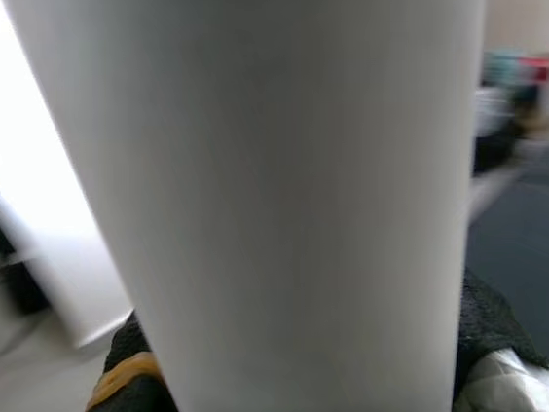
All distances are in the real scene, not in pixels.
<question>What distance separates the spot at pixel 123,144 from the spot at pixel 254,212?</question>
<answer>Approximately 1.9 centimeters</answer>
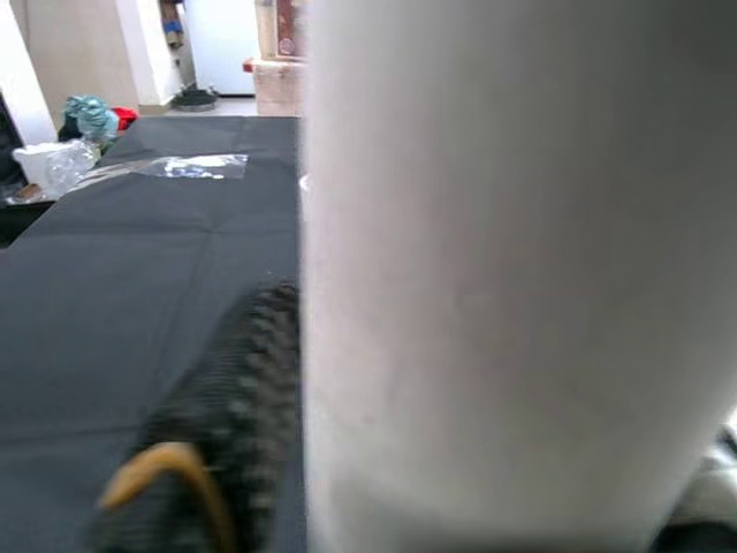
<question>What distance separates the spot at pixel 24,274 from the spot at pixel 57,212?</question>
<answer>Approximately 10.0 centimeters</answer>
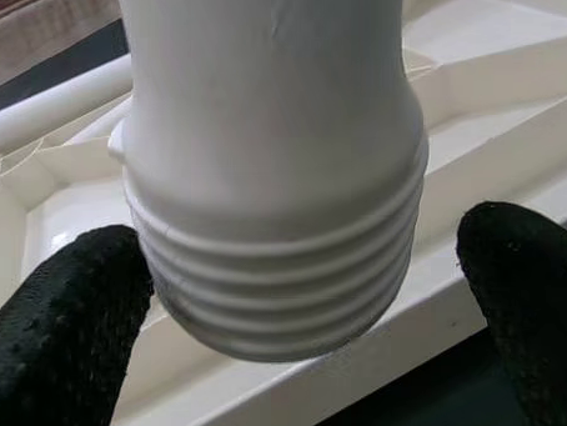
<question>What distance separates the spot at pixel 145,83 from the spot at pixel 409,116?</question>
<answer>Approximately 3.7 centimeters</answer>
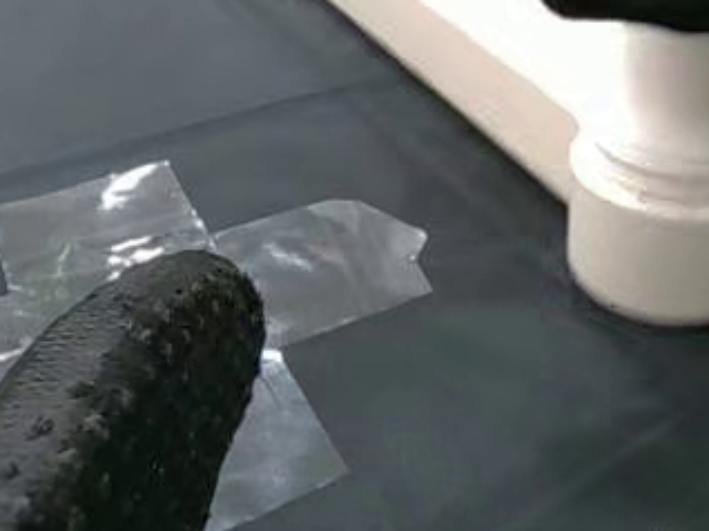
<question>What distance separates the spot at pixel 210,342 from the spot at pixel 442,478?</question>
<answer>Approximately 11.5 centimeters</answer>
